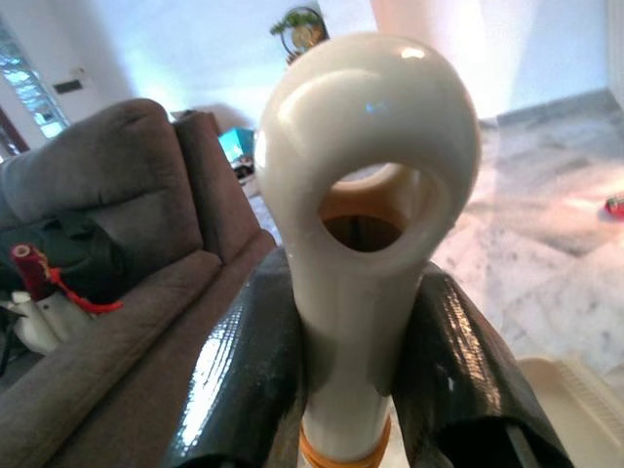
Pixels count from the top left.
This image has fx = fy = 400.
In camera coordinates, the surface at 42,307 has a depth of 871 mm.
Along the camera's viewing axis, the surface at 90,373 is 779 mm out.
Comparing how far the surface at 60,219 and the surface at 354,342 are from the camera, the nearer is the surface at 354,342.
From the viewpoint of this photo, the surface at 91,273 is 846 mm away.
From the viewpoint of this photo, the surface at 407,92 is 73 mm away.
